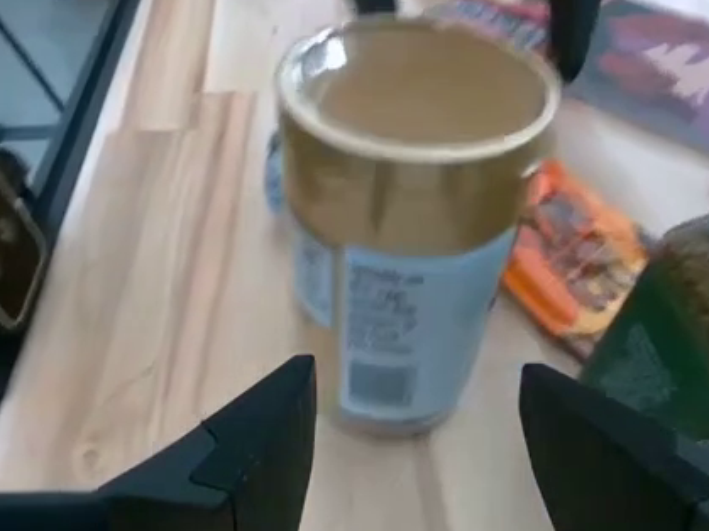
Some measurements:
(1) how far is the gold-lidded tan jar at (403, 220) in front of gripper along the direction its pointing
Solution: 0.6 centimetres
